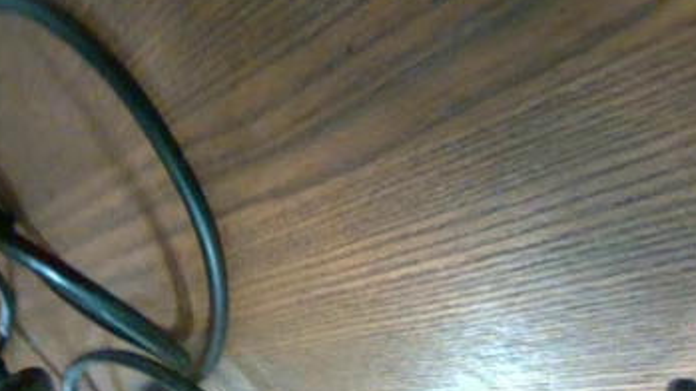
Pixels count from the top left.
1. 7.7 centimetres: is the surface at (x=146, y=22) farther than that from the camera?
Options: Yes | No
Yes
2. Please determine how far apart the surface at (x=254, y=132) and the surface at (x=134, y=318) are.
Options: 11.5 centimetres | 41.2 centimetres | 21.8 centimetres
11.5 centimetres
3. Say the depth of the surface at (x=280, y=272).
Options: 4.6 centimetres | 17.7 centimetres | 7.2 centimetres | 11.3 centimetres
17.7 centimetres
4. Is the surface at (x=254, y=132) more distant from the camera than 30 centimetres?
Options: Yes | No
No
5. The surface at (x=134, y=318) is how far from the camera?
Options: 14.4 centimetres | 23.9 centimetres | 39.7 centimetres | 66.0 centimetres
23.9 centimetres
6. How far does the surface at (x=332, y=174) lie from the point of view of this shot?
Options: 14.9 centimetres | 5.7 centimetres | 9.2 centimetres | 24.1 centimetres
14.9 centimetres
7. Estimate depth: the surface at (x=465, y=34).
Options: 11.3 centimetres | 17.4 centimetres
11.3 centimetres
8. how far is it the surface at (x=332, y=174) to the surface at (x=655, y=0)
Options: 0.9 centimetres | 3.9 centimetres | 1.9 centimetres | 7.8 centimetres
7.8 centimetres
